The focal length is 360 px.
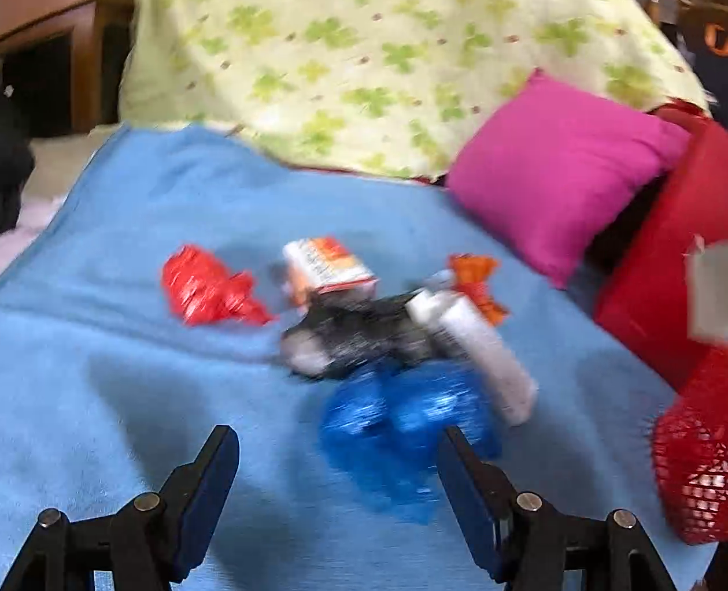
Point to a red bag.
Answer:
(683,267)

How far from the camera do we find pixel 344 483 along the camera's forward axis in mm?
187

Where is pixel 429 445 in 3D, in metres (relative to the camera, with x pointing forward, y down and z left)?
(0.156, 0.070, -0.032)

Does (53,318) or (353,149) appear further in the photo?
(353,149)

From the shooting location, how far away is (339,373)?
0.744 feet

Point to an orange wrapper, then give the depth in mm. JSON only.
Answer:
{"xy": [477, 285], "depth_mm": 300}

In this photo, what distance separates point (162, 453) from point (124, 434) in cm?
3.1

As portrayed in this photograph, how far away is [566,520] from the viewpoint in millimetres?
63

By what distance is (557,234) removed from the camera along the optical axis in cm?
45.7

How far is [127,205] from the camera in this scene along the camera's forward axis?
0.42 metres

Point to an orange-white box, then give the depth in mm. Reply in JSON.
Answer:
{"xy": [330, 268], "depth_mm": 282}

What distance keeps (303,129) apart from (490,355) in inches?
26.66

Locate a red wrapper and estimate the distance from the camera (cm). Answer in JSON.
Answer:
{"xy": [206, 289], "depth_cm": 26.0}

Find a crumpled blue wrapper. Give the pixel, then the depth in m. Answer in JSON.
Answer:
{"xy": [408, 426], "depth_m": 0.158}

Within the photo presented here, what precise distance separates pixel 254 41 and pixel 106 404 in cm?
88.6

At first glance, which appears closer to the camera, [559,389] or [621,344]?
[559,389]

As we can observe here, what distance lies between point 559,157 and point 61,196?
0.80 meters

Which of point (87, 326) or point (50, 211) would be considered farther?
point (50, 211)

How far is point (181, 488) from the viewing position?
6.9 centimetres

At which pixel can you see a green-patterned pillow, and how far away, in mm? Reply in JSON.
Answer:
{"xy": [365, 54], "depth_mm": 778}

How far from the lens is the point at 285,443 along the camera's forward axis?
20.0 centimetres

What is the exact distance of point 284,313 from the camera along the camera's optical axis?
0.30 meters

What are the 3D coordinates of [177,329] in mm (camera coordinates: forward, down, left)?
(262, 24, 153)
